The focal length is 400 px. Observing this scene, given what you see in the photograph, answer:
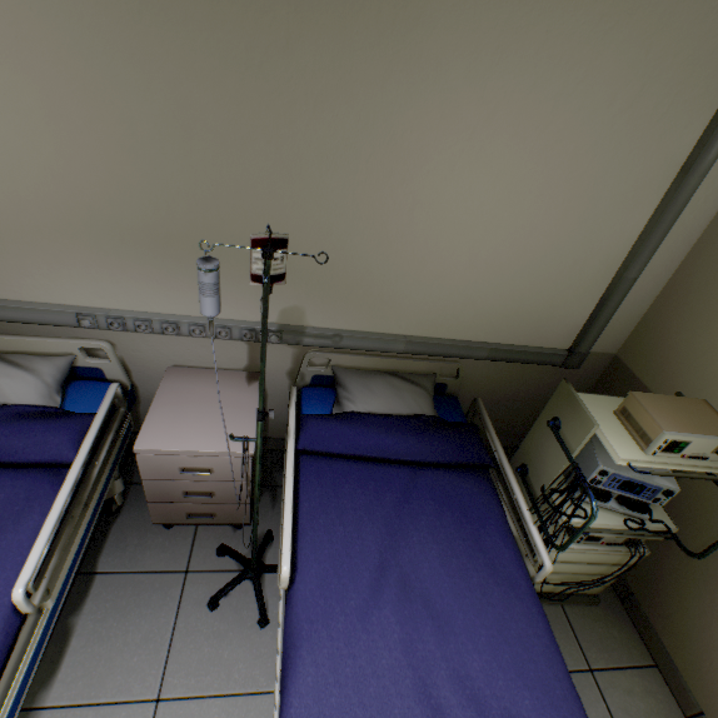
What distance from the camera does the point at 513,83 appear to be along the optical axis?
1.52m

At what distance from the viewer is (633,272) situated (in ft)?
6.78

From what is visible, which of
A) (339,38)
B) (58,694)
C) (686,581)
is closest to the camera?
(339,38)

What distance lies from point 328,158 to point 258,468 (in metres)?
1.26

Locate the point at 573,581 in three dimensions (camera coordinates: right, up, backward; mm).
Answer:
(1101, -1138, -2098)

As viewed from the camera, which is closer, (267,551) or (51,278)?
(51,278)

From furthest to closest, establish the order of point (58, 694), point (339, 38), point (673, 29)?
1. point (58, 694)
2. point (673, 29)
3. point (339, 38)

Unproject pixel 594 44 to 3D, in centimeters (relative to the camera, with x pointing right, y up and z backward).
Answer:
(87, 117, -147)

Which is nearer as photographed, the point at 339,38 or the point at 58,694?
the point at 339,38

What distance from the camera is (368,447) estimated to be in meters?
1.97

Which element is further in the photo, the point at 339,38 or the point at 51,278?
the point at 51,278

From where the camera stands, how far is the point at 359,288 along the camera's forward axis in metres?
2.01

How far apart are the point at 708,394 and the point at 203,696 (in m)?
2.64

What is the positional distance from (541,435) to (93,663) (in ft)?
7.18

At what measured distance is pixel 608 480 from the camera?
1700 mm

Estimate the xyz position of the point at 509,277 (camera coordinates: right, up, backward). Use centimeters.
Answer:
(77, 42, -207)

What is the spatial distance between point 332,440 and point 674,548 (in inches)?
71.3

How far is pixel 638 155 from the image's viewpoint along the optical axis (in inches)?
68.8

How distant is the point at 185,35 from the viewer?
4.37 ft

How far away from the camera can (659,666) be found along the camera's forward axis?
2080 millimetres

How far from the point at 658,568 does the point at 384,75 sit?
268 cm

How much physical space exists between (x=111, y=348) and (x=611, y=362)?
286 centimetres

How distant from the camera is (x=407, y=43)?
1410 millimetres
